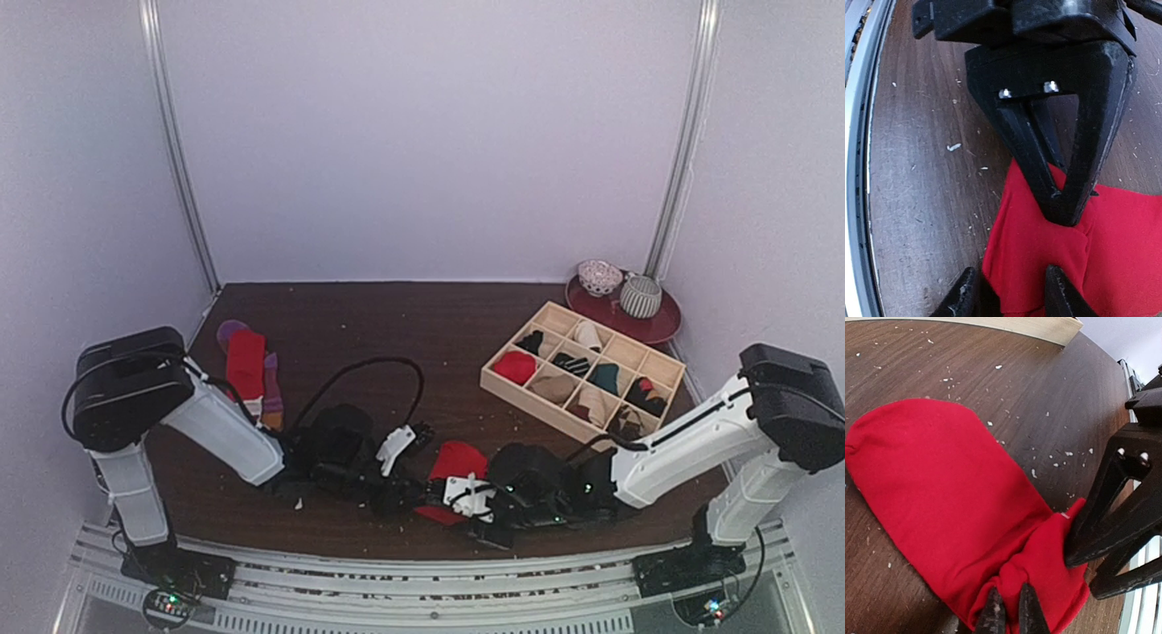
Would the hand remain short of the sock @ (1125, 244) following a 10 mm forward move along its axis? Reply YES or NO.
YES
Align with the sock @ (1125, 244): left or right?
right
